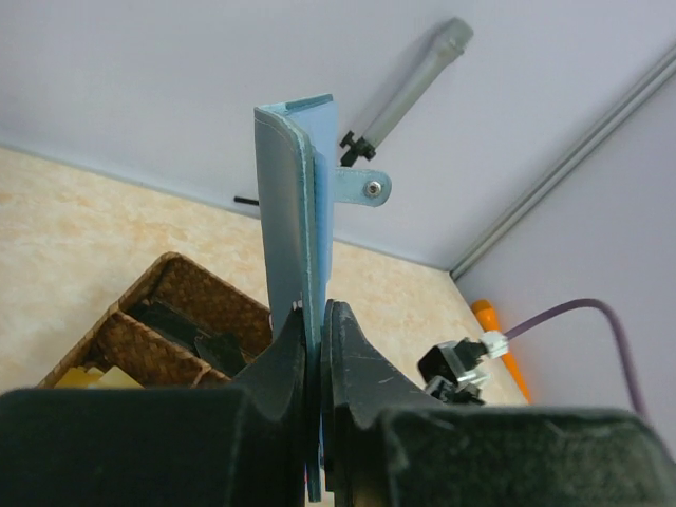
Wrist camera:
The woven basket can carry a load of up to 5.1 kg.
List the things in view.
Gripper, blue snap-strap holder, woven basket, grey tube-shaped object, purple cable, orange object
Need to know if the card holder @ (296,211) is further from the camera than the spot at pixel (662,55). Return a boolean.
false
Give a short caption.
Gripper grasping a blue holder
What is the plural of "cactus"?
Cacti or cactuses
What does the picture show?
A dark gripper holds a light blue item edge-on above a pale tabletop with other objects on it.
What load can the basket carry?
The basket can carry up to 5.1 kg.
